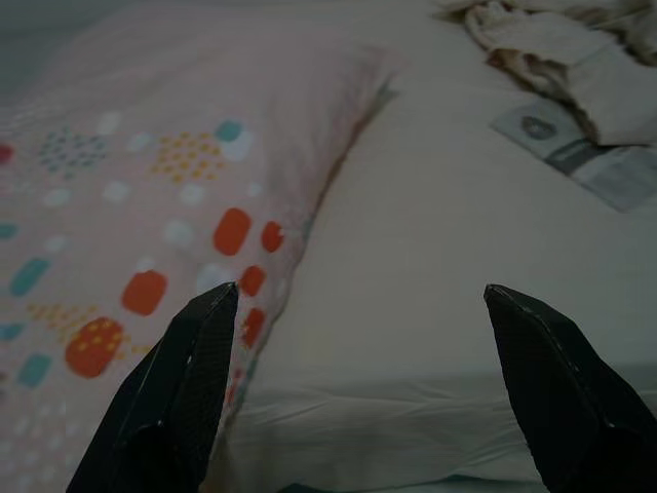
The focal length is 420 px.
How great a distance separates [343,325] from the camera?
0.400 m

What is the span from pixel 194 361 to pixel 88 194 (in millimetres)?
298

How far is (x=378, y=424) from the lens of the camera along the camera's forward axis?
0.397m

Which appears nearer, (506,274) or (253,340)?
(253,340)

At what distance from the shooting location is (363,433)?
1.334 feet

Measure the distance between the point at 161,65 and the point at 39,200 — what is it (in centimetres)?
18.1

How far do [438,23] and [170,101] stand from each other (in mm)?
629

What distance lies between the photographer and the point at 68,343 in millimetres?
267

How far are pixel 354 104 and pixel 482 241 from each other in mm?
211

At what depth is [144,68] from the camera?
41.4 centimetres

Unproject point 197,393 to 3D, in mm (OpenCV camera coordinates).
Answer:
(-24, 28, 79)

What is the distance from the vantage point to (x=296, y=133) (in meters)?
0.396

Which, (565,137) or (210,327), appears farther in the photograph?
(565,137)

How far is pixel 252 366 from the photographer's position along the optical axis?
0.364 metres

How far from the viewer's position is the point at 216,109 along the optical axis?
0.380m

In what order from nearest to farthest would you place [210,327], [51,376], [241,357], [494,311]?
1. [210,327]
2. [494,311]
3. [51,376]
4. [241,357]

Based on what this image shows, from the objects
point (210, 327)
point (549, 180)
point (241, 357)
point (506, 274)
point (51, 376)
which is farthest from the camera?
point (549, 180)

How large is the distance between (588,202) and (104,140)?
0.523m

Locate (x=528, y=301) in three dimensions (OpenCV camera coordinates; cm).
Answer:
(4.6, 1.3, 9.7)

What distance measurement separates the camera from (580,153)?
0.555 metres

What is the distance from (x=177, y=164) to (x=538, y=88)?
563 millimetres

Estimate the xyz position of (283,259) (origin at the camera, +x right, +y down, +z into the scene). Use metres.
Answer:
(-0.037, 0.013, 0.363)

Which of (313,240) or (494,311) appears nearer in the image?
(494,311)
